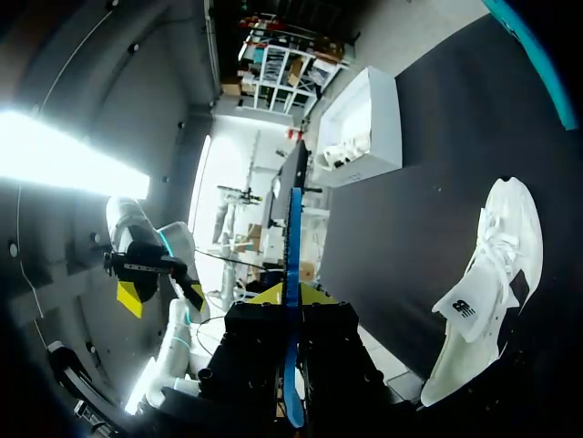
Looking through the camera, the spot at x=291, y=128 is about 471.8 cm away.
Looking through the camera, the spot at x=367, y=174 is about 50.1 cm away.
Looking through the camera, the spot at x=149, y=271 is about 22.5 cm away.
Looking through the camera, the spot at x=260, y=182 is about 432.6 cm away.
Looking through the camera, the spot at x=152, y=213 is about 351.2 cm away.
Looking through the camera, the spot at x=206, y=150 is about 439.0 cm away.
